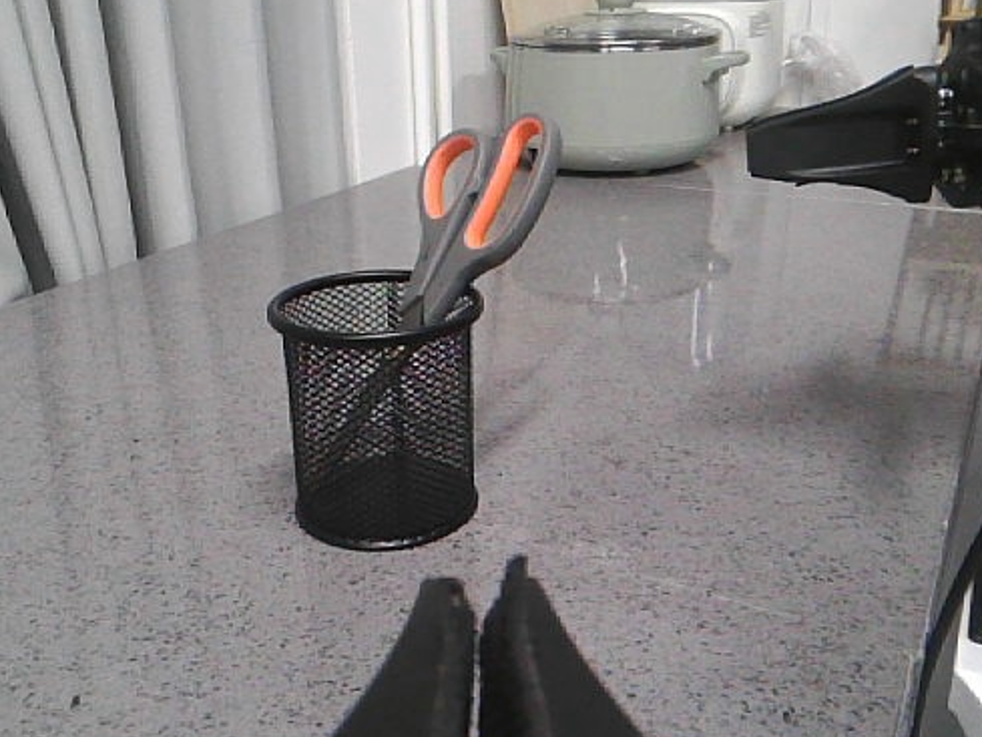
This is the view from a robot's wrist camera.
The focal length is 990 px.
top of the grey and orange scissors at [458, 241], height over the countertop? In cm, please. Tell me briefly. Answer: It reaches 15.2 cm.
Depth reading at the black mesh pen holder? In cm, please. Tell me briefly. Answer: I'd say 39.4 cm.
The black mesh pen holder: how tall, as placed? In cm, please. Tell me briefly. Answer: I'd say 9.6 cm.
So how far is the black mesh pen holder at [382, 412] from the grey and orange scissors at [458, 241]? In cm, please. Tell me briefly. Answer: Straight line: 8.1 cm.
